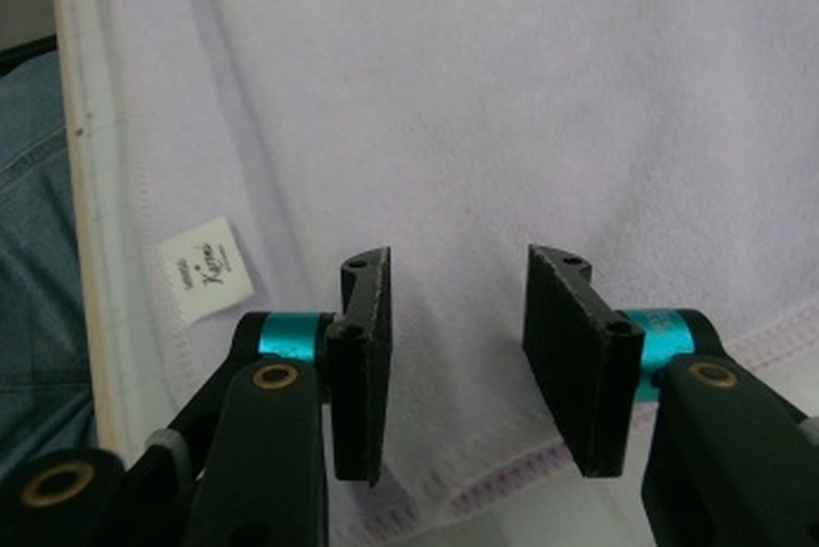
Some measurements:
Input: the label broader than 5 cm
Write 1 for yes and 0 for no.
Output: 0
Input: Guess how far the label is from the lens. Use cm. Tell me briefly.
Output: Approximately 15.0 cm.
